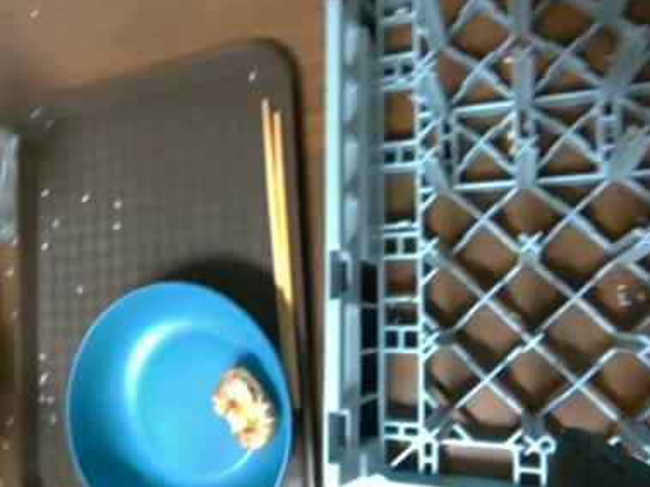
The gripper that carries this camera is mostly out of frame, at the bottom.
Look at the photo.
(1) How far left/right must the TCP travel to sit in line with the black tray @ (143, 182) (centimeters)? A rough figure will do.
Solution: I'd say 12 cm left.
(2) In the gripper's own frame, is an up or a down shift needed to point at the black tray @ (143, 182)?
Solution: It's down in the gripper's frame.
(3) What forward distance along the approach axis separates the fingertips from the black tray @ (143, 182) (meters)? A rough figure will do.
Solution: 0.43 m along the approach axis.
